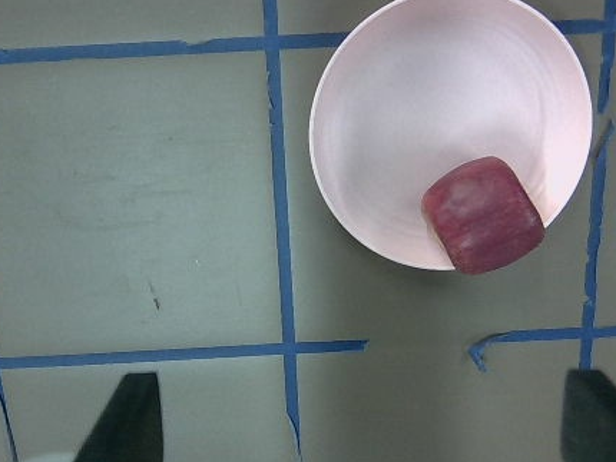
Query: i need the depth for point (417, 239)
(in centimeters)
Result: 49.5
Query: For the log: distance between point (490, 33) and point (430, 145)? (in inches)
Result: 3.4
